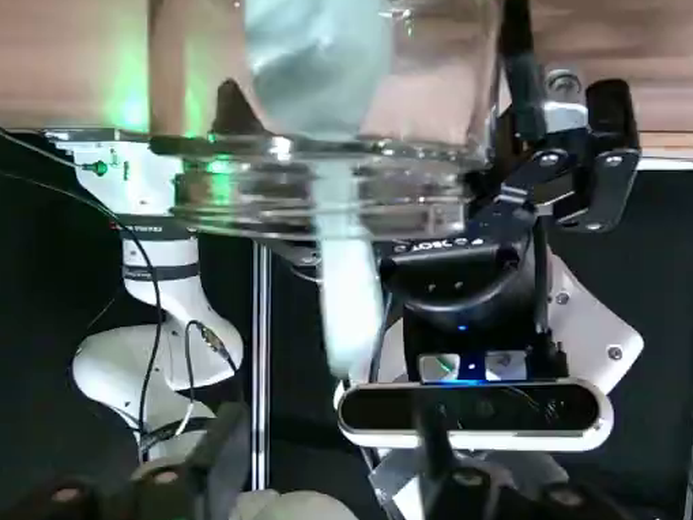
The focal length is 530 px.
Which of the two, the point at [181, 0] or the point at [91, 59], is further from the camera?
The point at [91, 59].

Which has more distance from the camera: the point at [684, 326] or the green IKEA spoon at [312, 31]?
The point at [684, 326].

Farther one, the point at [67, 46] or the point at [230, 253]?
The point at [230, 253].

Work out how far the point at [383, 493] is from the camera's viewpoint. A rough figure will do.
Approx. 13 inches.

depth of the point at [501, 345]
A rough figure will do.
Approx. 10 inches.

